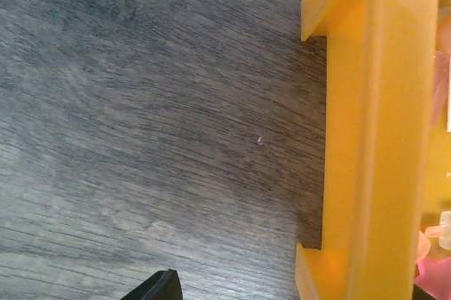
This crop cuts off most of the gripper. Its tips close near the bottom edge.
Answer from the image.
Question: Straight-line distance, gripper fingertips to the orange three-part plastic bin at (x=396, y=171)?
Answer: 2.2 in.

